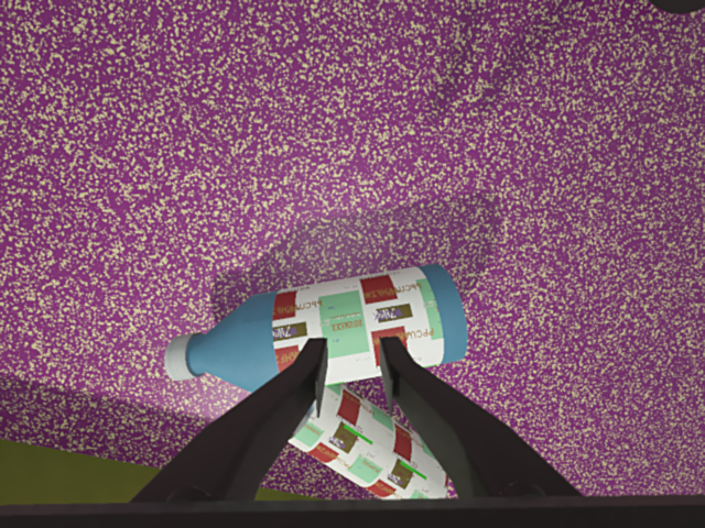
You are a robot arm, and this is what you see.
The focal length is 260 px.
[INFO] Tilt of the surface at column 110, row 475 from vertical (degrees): 0°
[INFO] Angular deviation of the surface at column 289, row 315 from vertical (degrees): 44°
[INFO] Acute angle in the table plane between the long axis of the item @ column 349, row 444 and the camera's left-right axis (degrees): 39°
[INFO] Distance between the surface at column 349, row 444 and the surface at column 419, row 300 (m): 0.12 metres
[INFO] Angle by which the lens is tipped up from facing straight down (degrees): 10°
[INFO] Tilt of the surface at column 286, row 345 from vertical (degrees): 73°
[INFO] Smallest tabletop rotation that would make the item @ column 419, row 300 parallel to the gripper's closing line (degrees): 8°
